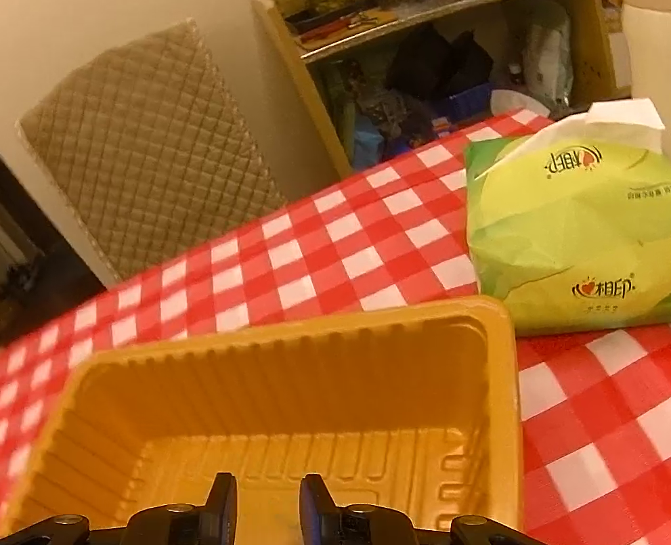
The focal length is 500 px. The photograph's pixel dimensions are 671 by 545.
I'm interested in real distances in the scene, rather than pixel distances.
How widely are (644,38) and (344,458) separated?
324mm

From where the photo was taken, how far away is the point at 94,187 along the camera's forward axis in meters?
0.976

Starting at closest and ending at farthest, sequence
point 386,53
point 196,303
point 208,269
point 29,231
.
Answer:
point 196,303, point 208,269, point 386,53, point 29,231

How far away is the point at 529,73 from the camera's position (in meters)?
1.029

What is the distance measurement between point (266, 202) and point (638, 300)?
36.08 inches

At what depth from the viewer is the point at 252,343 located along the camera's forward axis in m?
0.260

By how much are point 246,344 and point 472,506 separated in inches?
5.50

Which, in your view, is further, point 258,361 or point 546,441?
point 258,361

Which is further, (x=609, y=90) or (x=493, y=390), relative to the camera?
(x=609, y=90)

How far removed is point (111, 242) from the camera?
1.041 m

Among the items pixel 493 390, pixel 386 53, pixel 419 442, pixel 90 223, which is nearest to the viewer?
pixel 493 390

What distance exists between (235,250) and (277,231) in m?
0.043

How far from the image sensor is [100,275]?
4.433ft

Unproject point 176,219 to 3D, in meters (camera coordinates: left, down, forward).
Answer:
(0.339, -0.121, 1.055)

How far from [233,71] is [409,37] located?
417 mm

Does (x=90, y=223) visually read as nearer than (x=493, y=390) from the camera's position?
No

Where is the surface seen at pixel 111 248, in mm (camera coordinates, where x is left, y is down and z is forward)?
(490, -67, 1044)

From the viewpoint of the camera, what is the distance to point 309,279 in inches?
15.51

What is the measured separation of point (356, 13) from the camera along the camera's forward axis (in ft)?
2.772

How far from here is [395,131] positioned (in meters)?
1.038

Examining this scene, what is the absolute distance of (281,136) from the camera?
1.235 meters

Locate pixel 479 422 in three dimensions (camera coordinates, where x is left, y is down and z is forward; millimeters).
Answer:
(-67, 65, 215)

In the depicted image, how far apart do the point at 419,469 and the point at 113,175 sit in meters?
0.947
